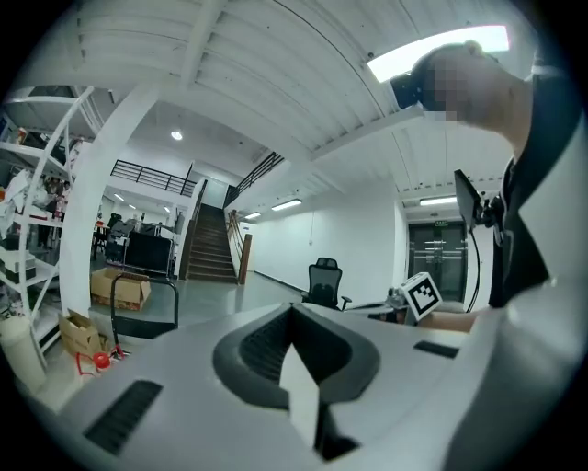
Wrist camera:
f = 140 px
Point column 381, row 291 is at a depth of 2.0 metres.
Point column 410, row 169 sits 1.9 metres from the camera.
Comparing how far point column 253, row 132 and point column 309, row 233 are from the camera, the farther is point column 309, row 233.
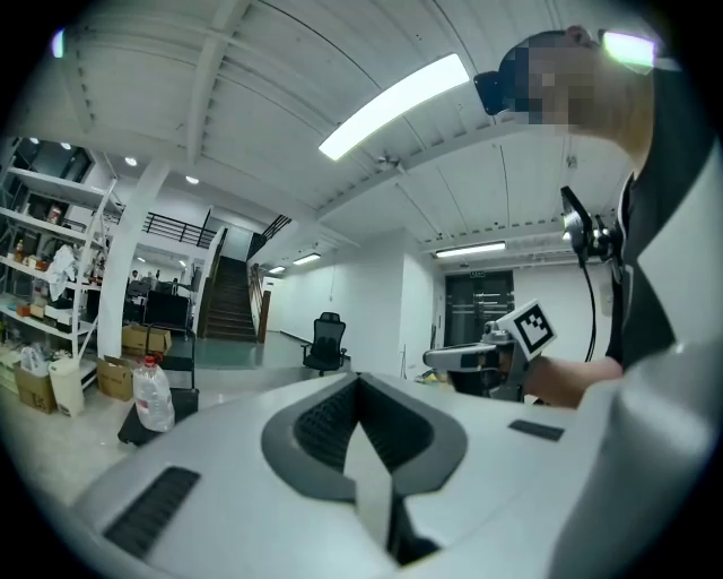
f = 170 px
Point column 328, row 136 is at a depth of 1.1 metres.
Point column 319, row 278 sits 4.6 metres from the camera.
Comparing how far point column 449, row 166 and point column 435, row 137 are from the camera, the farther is point column 449, row 166.
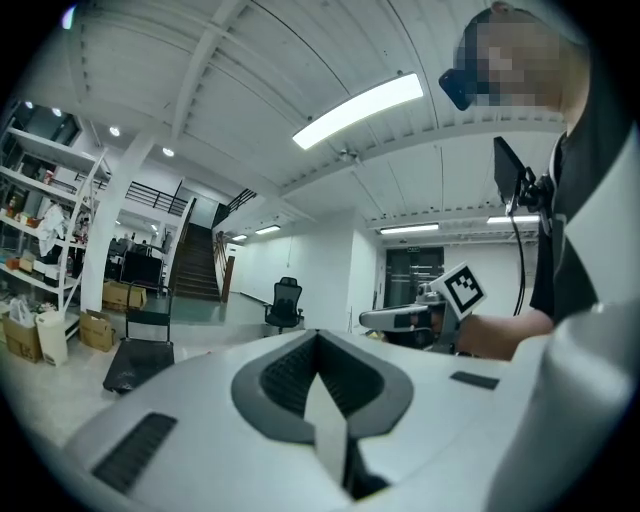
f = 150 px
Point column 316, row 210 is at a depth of 3.5 metres.
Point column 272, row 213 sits 4.0 metres from the camera.
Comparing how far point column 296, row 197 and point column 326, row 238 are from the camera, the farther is point column 326, row 238.
